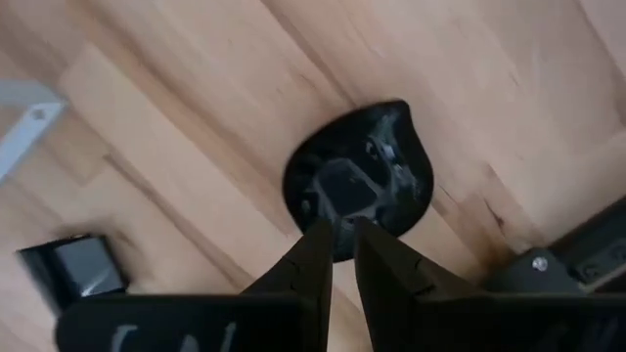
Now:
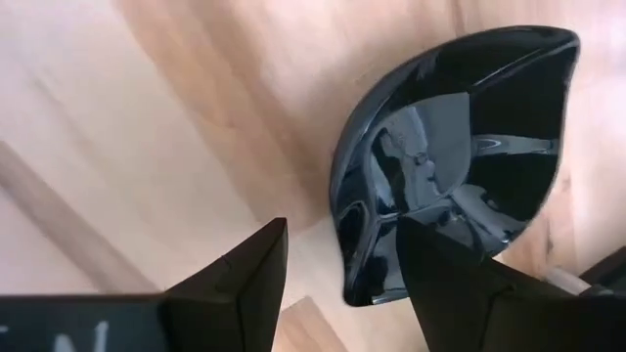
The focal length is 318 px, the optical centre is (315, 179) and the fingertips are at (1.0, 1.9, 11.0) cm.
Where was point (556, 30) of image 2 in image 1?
[393, 104]
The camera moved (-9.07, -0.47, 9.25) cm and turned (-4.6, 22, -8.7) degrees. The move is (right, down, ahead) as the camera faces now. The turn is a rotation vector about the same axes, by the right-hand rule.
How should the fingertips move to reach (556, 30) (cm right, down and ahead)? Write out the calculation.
Same point in image 1: (393, 104)
Lens distortion: small
Corrected for the turn = (393, 104) rotated by (4.6, -22, 8.7) degrees = (282, 82)
Shift in x = 282 - 556 = -274 px
Pixels from centre = 282 - 315 = -33 px
Depth = (focal length * move right - pixels from centre * move ahead) / shift = (318 * (-9.07) - (-33) * 9.25) / (-274) = (-2884.26 - (-305.25)) / (-274) = -2579.01 / (-274) = 9.4 cm
Right of the camera = (x - centre x) * depth / focal length = (556 - 315) * 9.4 / 318 = 7.1 cm
Down from the camera = (y - centre y) * depth / focal length = (30 - 179) * 9.4 / 318 = -4.4 cm
From the fingertips = (right, down, depth) - fingertips = (7.1, -4.4, 9.4) - (1.0, 1.9, 11.0) = (6.1, -6.3, -1.6) cm
Between the fingers? no
